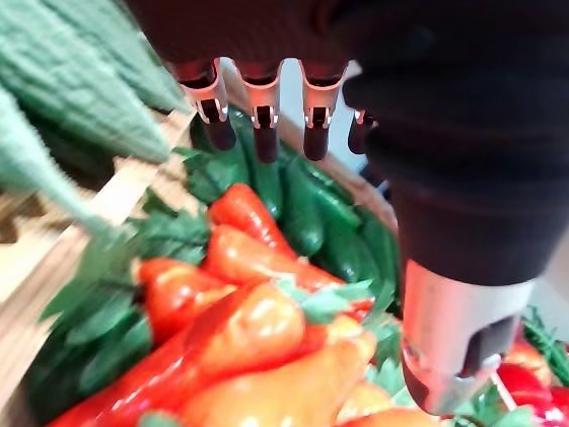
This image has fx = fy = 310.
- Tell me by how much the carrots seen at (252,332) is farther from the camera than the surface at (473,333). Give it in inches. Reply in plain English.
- by 0.9 in
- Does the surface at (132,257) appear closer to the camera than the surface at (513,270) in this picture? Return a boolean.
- false
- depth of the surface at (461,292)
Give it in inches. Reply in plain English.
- 2.5 in, roughly.
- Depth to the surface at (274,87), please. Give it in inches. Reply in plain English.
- The camera is 6.4 in from the surface at (274,87).
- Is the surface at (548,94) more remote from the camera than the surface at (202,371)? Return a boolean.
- false
